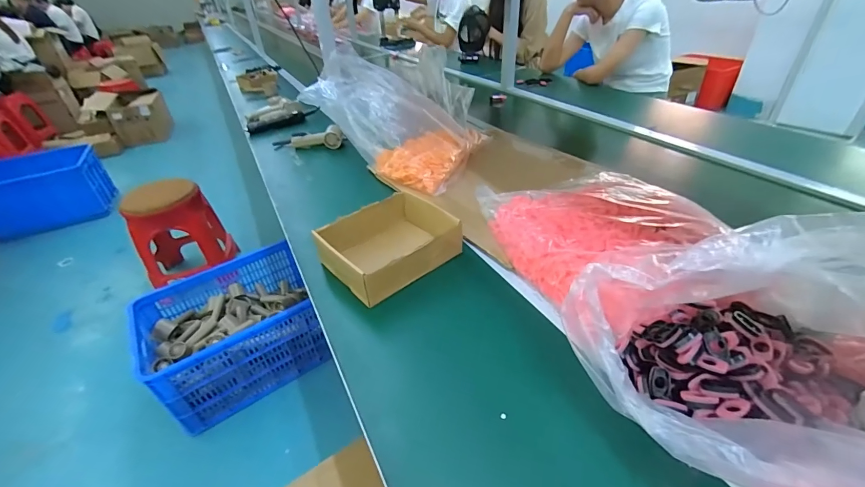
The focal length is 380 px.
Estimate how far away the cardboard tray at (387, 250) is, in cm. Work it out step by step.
Opposite edges: (334, 276), (442, 209)
Real size ≈ 23.3 cm
Size in the image = √((442 - 334)² + (276 - 209)²) = 127 px
Distance from the camera = focal length × real size / size in the image = 380 × 23.3 / 127 = 69.7 cm
